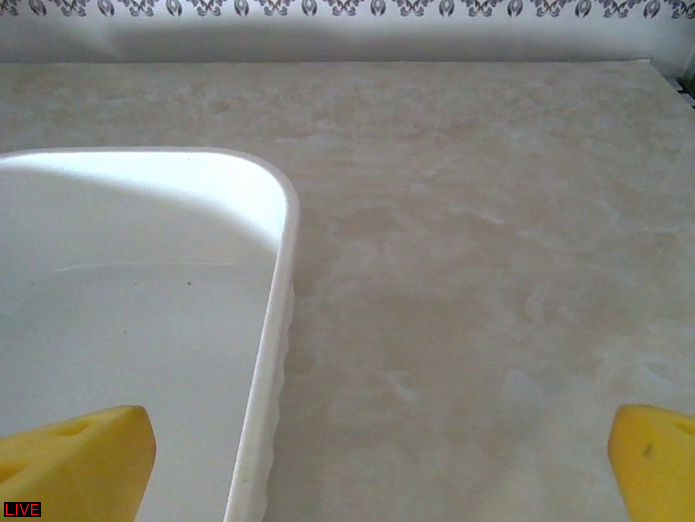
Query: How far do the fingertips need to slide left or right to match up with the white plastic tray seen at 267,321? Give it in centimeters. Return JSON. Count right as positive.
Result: {"right_cm": -3.4}
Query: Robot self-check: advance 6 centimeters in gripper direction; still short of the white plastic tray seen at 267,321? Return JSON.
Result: {"estimate": false}
